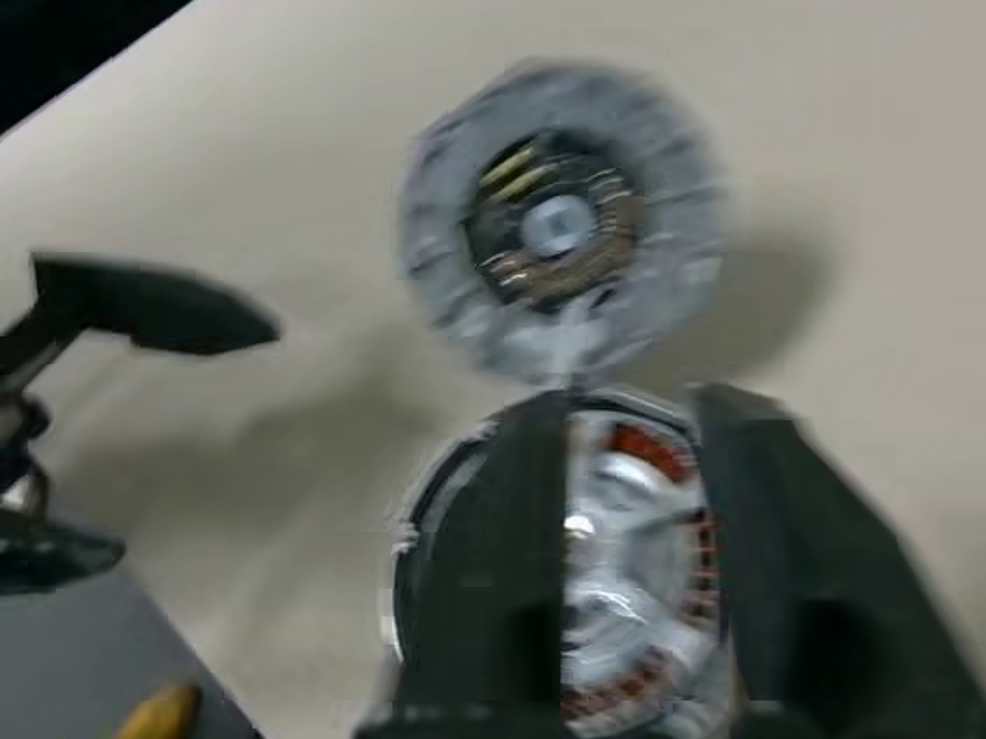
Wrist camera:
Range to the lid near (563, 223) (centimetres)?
19 cm from the camera.

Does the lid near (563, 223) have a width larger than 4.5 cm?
yes

